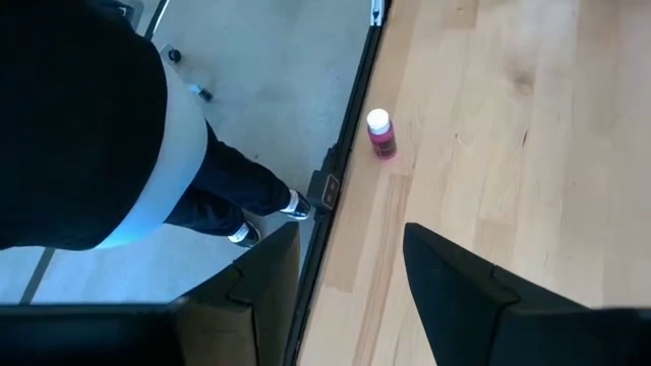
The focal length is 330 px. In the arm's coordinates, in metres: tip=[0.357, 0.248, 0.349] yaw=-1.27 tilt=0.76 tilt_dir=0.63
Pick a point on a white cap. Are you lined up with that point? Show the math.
White cap: pixel (378, 121)
Where the gripper would land if lowered straight down: (412, 284)
Gap right in the picture ≈ -0.020 m
Gap up in the picture ≈ 0.189 m
Picture right, in the arm's axes = (cos(yaw), sin(yaw)) = (cos(-1.27), sin(-1.27)) = (0.296, -0.955)
Picture up, in the arm's axes = (-sin(yaw), cos(yaw)) = (0.955, 0.296)
Move = gap right × picture right + gap up × picture up = -0.020 × (0.296, -0.955) + 0.189 × (0.955, 0.296) = (0.175, 0.075) m
New position = tip + move = (0.357, 0.248) + (0.175, 0.075) = (0.532, 0.323) m
Distance to move = √(0.175² + 0.075²) = 0.190 m
Lined up (within 0.02 m)? 0.190 ≥ 0.02, so no
